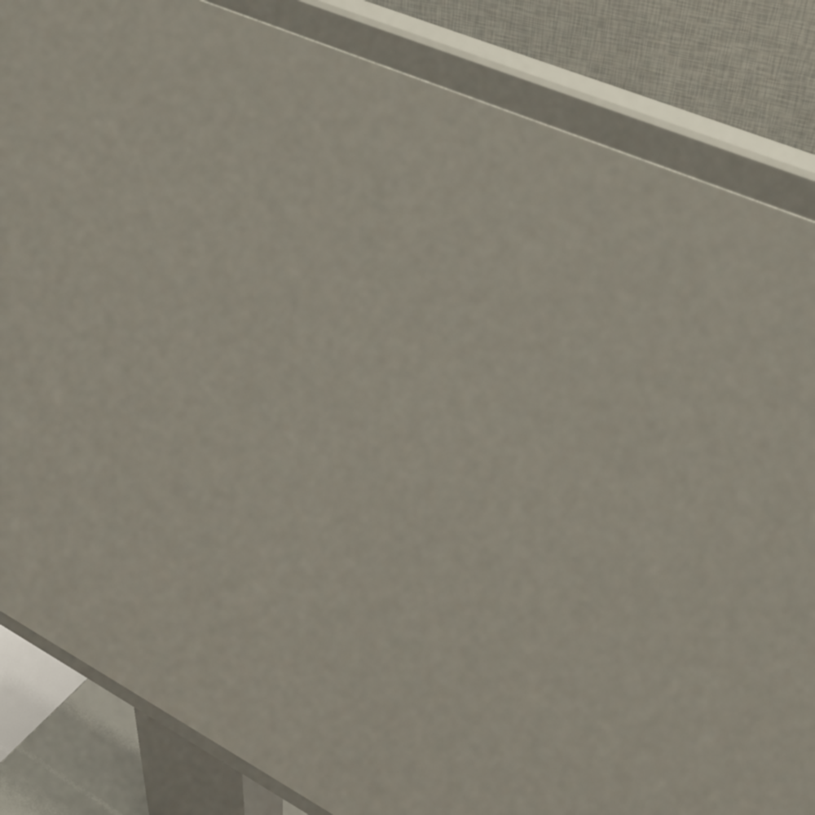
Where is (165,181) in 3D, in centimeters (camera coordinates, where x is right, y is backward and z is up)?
(-6.2, -36.0, 5.8)

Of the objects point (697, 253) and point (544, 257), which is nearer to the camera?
point (697, 253)

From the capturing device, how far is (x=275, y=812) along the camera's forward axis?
1.957ft

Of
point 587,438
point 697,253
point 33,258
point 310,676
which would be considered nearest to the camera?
point 697,253

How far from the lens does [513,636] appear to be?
1.264 feet

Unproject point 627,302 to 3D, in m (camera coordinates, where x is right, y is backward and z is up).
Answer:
(0.046, -0.298, 0.022)

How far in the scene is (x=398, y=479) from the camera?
37.5 cm

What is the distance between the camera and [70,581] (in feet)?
1.69

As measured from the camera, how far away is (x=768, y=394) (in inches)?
11.47

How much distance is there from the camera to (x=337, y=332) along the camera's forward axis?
0.36m

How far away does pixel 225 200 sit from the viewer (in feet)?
1.15

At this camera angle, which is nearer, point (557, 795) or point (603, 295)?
point (603, 295)

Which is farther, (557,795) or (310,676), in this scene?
(310,676)

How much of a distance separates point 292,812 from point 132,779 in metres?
0.08

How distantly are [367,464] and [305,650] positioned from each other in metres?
0.10

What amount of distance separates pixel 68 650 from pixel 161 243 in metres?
0.23

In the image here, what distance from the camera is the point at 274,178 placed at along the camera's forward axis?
33.7cm

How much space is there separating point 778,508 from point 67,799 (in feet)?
1.44

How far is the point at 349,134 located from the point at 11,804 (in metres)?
0.44

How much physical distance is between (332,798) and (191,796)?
0.370ft

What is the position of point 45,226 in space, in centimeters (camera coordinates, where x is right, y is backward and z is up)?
(-10.3, -40.0, 5.1)

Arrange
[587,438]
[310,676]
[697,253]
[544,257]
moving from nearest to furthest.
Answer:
[697,253] → [544,257] → [587,438] → [310,676]

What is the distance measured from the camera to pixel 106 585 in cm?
50.1
